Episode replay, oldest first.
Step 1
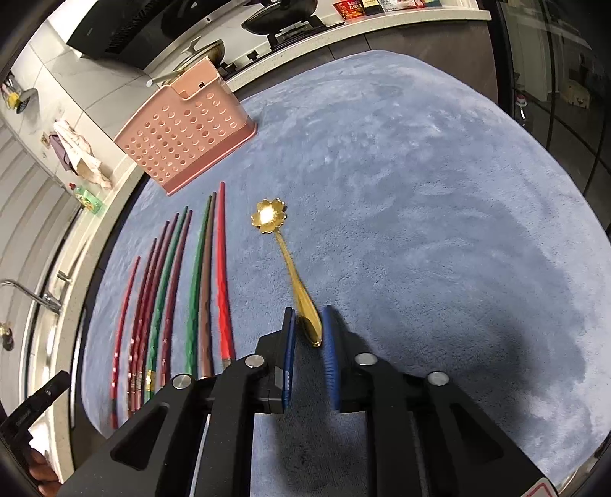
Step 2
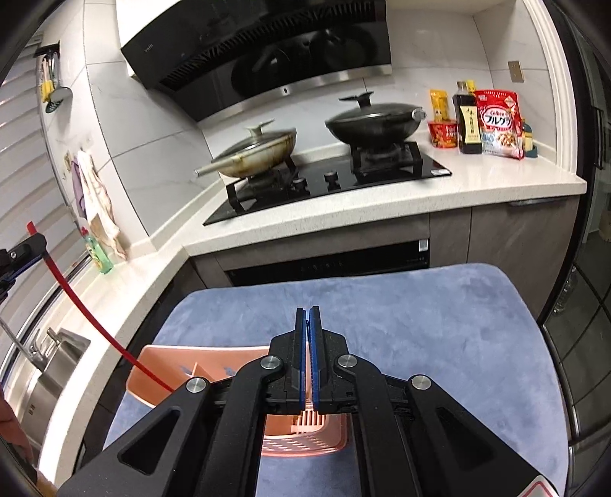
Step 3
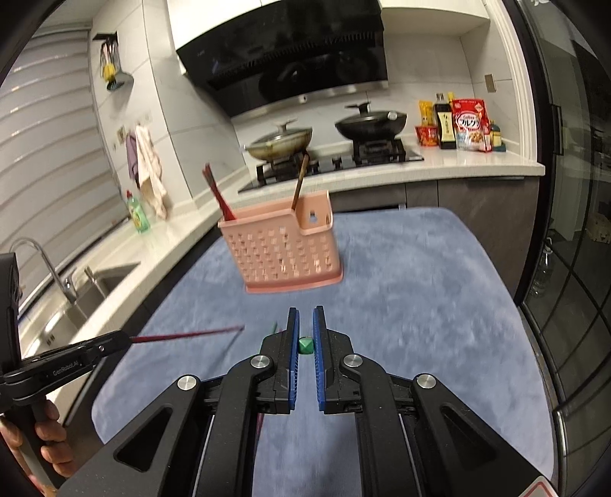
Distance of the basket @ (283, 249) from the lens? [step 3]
Approximately 380 millimetres

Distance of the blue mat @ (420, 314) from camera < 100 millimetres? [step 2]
No

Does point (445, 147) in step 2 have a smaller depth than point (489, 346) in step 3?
No

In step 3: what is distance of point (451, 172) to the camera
Approximately 653 millimetres

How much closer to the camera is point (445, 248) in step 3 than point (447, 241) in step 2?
132 millimetres

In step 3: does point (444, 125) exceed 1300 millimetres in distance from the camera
No

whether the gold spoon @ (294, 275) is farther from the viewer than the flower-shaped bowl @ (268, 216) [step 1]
No

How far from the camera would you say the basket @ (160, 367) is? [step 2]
Approximately 199 millimetres

